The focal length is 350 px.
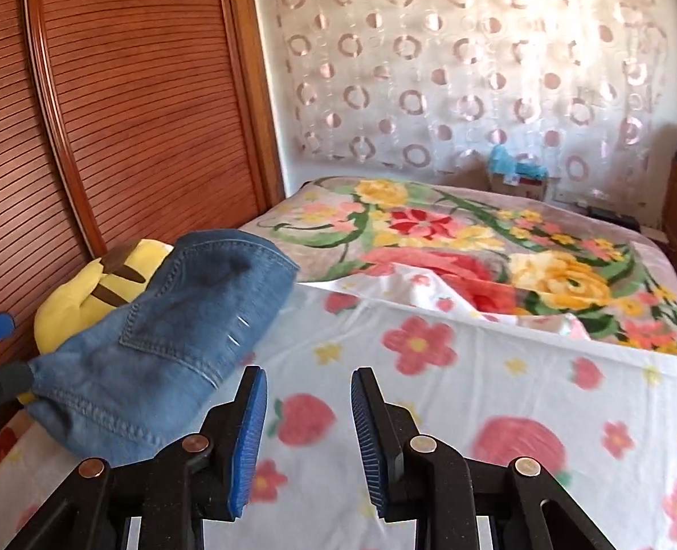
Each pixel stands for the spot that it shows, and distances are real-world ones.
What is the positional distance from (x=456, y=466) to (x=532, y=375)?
23.9 centimetres

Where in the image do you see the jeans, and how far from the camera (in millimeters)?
(175,339), 245 millimeters

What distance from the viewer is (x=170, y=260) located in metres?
0.343

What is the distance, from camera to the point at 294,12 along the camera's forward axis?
160.9cm

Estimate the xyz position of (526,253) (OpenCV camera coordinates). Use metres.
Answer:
(0.525, -0.063, 0.893)

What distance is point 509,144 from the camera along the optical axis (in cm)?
161.8

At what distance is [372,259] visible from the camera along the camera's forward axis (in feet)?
2.924

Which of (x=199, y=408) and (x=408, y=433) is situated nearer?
(x=408, y=433)

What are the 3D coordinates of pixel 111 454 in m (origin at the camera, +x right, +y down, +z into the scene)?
(-0.154, 0.124, 0.185)

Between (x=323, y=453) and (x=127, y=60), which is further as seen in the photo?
(x=127, y=60)

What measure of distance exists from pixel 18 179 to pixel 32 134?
105mm

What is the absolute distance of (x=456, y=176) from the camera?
6.015ft

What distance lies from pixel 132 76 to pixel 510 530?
1.019 meters

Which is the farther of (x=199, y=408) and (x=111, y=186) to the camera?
(x=111, y=186)

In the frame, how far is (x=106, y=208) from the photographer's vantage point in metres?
0.722

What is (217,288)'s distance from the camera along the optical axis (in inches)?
11.31

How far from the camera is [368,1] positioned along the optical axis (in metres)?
1.456

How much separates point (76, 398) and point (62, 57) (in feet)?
2.536
